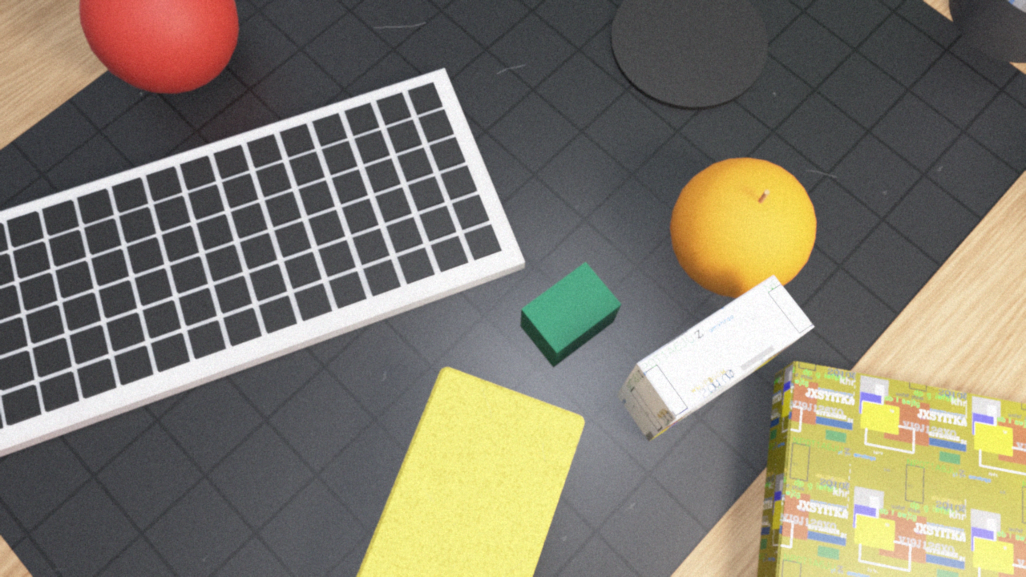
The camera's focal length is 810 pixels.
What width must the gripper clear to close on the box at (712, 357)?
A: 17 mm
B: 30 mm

B

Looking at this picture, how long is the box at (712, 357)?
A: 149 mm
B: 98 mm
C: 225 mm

B

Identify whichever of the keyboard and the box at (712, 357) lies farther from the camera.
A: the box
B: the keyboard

B

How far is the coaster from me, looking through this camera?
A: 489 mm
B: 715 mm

A

